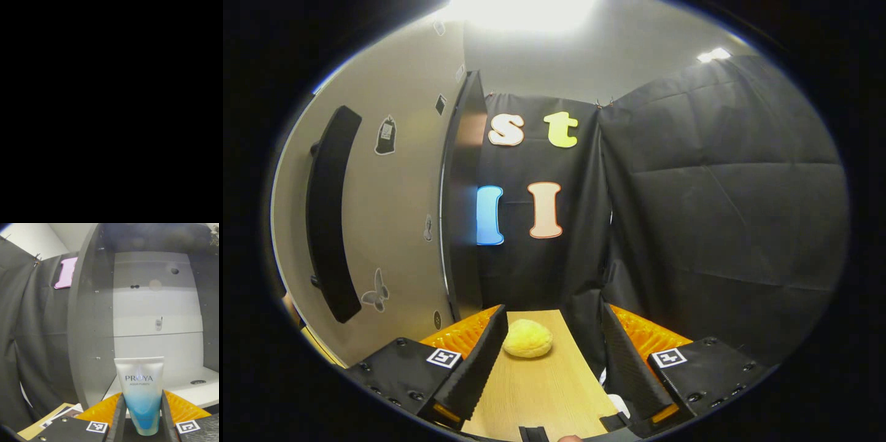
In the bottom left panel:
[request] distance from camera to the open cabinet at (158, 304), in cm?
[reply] Measured from the camera, the open cabinet at (158, 304) is 46.5 centimetres away.
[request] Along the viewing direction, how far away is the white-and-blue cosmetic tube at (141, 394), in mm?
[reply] From where the picture was taken, the white-and-blue cosmetic tube at (141, 394) is about 113 millimetres away.
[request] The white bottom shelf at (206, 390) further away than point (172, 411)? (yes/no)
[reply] yes
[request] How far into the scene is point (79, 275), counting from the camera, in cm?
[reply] The distance from the camera to point (79, 275) is 20.6 centimetres.
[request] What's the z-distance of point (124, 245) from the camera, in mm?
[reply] The camera sees point (124, 245) at a depth of 460 millimetres.
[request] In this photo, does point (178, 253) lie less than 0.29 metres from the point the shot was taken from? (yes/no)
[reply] no
